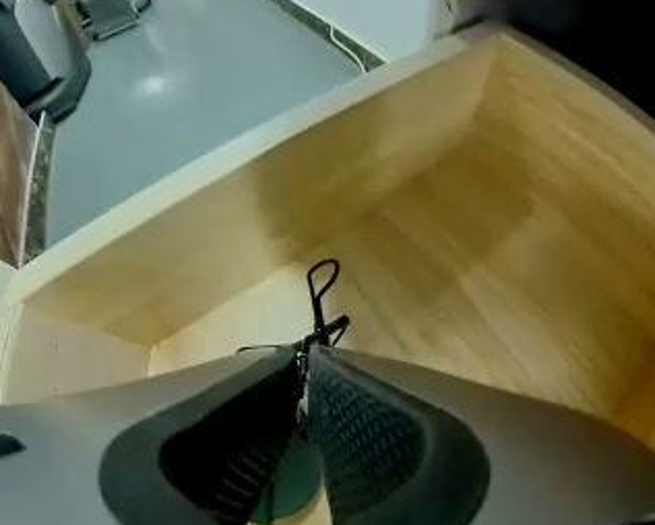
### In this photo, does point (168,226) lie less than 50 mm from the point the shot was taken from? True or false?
False

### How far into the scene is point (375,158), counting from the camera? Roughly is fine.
About 167 mm

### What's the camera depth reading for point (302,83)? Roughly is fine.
About 1067 mm

